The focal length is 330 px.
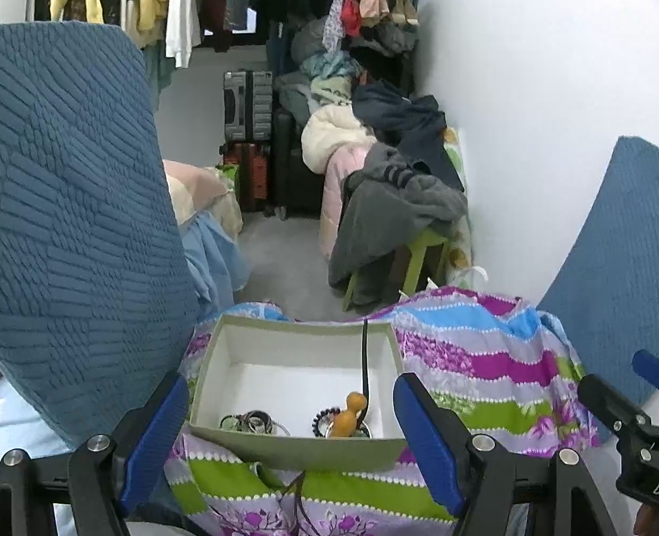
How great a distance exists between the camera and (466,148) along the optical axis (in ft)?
3.71

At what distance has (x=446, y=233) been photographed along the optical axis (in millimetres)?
952

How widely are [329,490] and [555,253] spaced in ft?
2.38

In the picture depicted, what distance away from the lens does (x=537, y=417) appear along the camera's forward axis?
0.45 metres

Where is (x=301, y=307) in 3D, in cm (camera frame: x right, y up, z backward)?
(-10.8, -15.5, -127.7)

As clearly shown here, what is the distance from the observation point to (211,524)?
0.27 metres

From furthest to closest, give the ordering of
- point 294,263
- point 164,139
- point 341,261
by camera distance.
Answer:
point 164,139 → point 294,263 → point 341,261

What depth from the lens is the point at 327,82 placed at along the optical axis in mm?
1450

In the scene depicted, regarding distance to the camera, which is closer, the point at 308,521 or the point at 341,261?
the point at 308,521

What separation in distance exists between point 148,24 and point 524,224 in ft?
5.41

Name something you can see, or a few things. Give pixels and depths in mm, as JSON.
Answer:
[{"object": "orange gourd pendant", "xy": [345, 418], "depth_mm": 391}, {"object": "open grey-green box", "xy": [298, 450], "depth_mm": 316}, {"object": "blue quilted cushion", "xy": [38, 230], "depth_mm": 179}]

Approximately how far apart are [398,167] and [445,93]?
2.022ft

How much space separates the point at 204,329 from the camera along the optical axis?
0.49 metres

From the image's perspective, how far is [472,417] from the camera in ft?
1.48

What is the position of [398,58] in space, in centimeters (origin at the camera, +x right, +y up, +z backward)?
(40.3, 111.7, -146.7)

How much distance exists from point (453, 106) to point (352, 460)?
52.97 inches

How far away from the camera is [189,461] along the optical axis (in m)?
0.27

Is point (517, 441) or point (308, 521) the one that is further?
point (517, 441)
